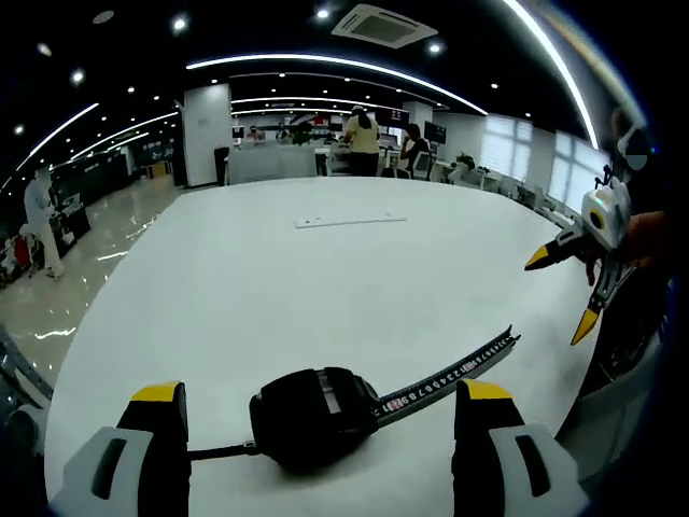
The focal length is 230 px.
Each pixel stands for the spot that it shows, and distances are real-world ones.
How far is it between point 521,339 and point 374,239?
347 millimetres

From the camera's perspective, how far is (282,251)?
417 mm

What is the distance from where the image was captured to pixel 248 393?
19.0 centimetres

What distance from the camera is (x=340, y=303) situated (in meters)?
0.308

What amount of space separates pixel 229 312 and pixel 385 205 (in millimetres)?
582

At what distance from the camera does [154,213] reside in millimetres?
2929

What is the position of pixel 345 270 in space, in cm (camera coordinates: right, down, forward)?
(1.8, -0.5, 37.3)

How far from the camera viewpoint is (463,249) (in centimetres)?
46.7

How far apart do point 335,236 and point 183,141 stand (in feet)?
20.454

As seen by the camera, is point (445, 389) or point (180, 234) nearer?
point (445, 389)

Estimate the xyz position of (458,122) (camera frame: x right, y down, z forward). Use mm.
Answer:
(3680, -4514, 4940)

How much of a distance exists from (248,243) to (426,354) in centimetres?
37.9

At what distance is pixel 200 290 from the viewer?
31.3cm

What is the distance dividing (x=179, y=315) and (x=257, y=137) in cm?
667.7

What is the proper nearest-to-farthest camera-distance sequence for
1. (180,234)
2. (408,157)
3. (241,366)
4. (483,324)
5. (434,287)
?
(241,366)
(483,324)
(434,287)
(180,234)
(408,157)

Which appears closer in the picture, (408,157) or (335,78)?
(408,157)

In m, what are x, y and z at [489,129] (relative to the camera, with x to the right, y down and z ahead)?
(4.179, -3.891, 4.168)

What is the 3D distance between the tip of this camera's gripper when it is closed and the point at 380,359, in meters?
0.131

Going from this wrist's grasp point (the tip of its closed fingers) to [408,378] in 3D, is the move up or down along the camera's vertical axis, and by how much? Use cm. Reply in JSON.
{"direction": "down", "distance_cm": 5.0}

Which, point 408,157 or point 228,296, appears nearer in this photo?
point 228,296

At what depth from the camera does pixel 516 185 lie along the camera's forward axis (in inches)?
130.37

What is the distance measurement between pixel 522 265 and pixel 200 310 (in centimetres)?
68.2

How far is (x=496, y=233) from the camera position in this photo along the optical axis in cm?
59.6

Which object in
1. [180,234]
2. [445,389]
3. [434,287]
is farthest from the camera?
[180,234]

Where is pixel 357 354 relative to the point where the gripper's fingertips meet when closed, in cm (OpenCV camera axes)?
(2.2, 2.9, 12.2)

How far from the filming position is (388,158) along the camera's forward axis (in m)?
3.390

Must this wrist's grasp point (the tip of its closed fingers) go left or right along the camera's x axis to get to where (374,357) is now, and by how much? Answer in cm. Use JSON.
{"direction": "right", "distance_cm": 4.0}
